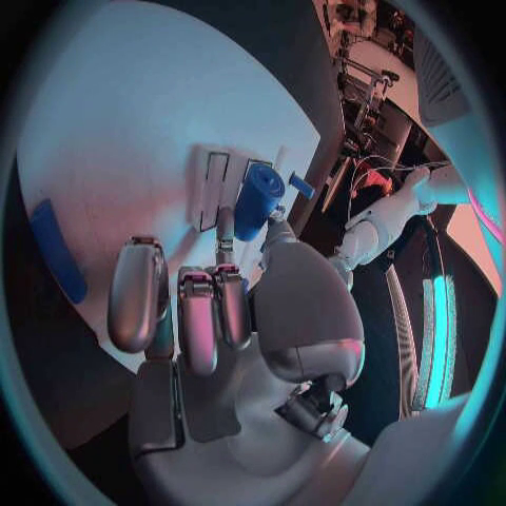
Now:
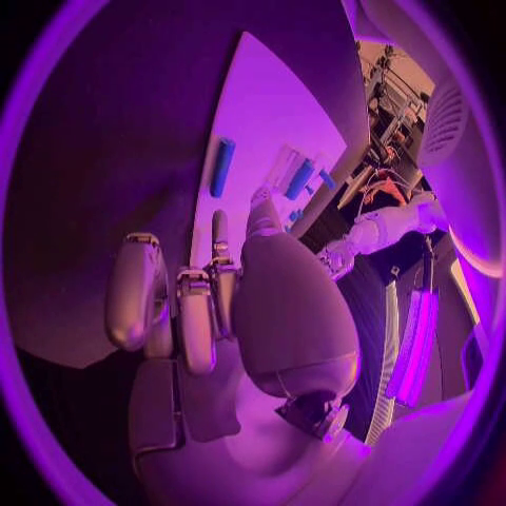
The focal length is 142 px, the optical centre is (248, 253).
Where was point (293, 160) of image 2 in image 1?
[223, 176]
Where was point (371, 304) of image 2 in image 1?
[374, 297]
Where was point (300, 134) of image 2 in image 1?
[229, 124]
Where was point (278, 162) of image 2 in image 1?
[196, 190]
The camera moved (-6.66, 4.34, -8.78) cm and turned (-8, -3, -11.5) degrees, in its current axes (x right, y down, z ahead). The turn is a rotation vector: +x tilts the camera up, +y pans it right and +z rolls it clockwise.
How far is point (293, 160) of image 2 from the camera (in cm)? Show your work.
In image 1: (223, 176)
Lens distortion: too large to triangulate
Depth by eye ≈ 18.1 cm
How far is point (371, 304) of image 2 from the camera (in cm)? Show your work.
In image 1: (374, 297)
Lens distortion: too large to triangulate
Depth by eye ≈ 163.0 cm
